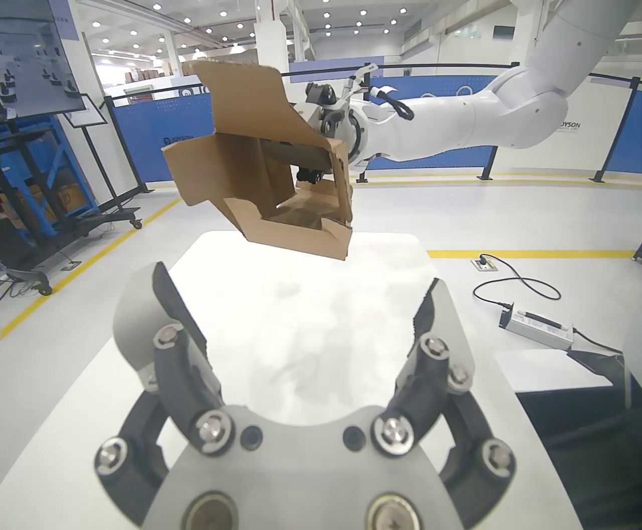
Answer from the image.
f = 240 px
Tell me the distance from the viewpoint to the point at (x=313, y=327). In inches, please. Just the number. 15.5
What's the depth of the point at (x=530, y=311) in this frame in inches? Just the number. 45.0
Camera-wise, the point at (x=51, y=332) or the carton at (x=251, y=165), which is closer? carton at (x=251, y=165)
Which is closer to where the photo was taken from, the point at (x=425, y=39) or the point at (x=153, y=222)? point at (x=153, y=222)
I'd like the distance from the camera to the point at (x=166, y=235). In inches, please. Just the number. 82.7
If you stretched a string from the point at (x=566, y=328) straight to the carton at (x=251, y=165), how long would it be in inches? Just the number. 56.9
